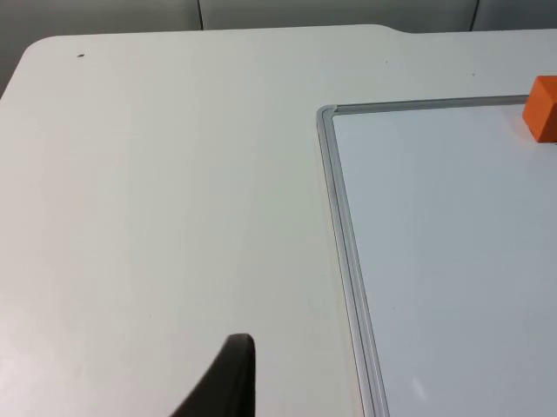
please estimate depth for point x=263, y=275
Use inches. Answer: Looks like 17.9 in.
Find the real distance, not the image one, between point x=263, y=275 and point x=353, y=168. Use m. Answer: Somewhere around 0.160 m.
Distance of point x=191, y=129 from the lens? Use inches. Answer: Its depth is about 23.2 in.
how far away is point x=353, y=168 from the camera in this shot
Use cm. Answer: Around 54.3 cm.
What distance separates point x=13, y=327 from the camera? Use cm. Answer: I'd say 41.9 cm.
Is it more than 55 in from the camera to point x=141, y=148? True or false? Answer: false
